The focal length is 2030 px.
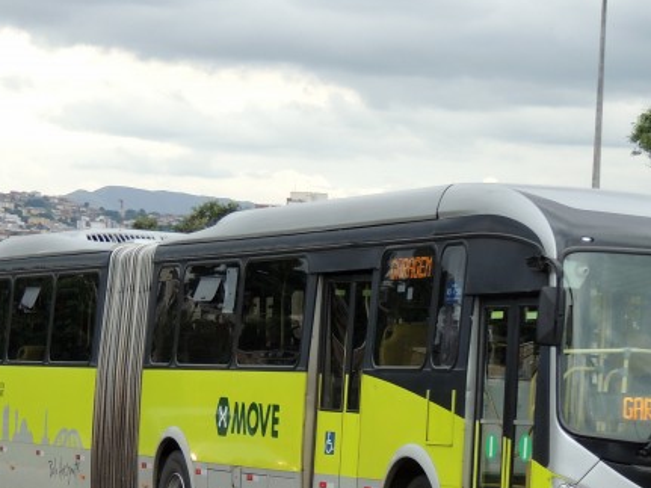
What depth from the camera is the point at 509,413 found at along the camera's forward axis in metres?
14.6

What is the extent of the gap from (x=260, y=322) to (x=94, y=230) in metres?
6.09

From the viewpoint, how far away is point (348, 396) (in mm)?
17200

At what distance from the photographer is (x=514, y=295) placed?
581 inches

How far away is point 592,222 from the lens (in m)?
14.4

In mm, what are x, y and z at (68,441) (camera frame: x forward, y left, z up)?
(23516, 2962, -2284)

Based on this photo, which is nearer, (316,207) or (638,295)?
(638,295)

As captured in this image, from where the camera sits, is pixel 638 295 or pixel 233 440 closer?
pixel 638 295

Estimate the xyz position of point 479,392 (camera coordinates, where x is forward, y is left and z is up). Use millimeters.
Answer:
(15080, -1146, -1101)

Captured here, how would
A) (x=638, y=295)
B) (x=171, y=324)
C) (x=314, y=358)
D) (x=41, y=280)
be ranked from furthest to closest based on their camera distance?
1. (x=41, y=280)
2. (x=171, y=324)
3. (x=314, y=358)
4. (x=638, y=295)

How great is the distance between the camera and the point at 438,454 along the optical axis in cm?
1538

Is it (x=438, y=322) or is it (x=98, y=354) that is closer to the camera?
(x=438, y=322)

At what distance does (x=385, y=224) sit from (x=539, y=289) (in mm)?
2987

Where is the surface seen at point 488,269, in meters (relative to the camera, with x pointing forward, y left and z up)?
(15.09, -1.21, -0.19)

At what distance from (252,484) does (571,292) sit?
561cm

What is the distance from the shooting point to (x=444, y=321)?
1564 cm

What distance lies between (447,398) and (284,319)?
3.49 m

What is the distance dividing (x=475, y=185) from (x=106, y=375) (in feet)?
26.7

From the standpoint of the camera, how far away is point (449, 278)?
15.7 m

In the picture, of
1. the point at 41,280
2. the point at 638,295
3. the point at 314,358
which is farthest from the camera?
the point at 41,280

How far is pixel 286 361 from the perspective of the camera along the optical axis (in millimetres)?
18362

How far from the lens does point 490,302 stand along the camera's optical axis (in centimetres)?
1513

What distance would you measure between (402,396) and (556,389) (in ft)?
7.68
